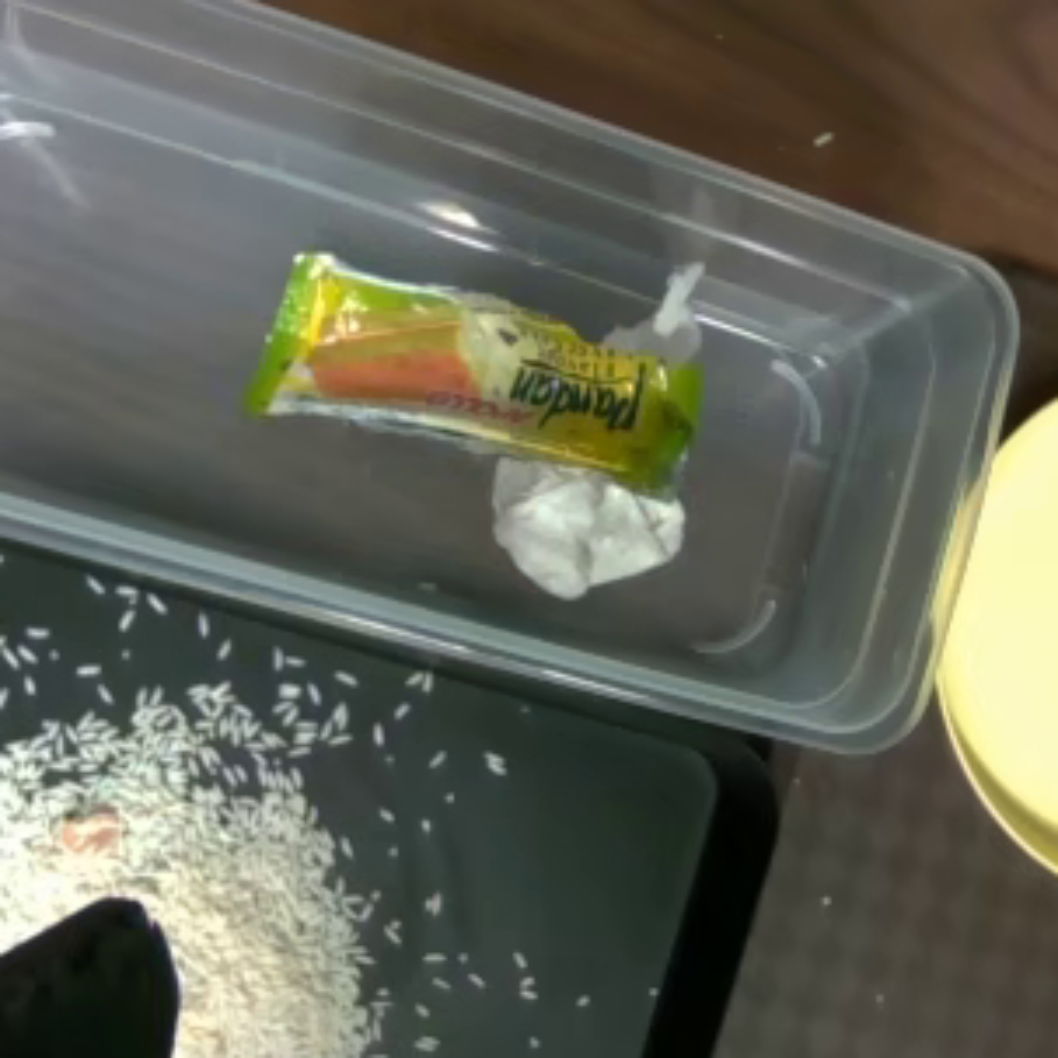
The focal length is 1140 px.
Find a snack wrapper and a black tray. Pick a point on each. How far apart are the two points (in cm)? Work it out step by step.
Snack wrapper: at (396, 357), depth: about 33.8 cm
Black tray: at (591, 860), depth: about 37.3 cm
Gap across the image: about 16.9 cm
Depth gap = 37.3 - 33.8 = 3.5 cm
Straight-line distance = sqrt(gap across the image^2 + depth gap^2) = sqrt(16.9^2 + 3.5^2) = 17.3 cm
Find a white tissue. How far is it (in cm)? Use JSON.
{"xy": [584, 532], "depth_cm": 34.2}
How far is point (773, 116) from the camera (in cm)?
39.8
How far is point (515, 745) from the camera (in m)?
0.37
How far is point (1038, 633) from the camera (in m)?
0.40
